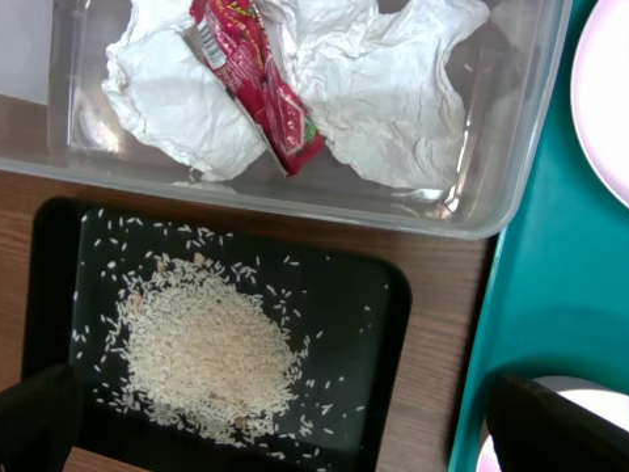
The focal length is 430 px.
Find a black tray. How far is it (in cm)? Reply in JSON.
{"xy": [347, 282], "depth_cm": 30.2}
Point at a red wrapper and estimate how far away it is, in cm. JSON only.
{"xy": [228, 21], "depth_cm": 26.7}
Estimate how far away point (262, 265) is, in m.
0.31
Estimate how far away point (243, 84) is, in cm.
27.1
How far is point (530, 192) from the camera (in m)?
0.27
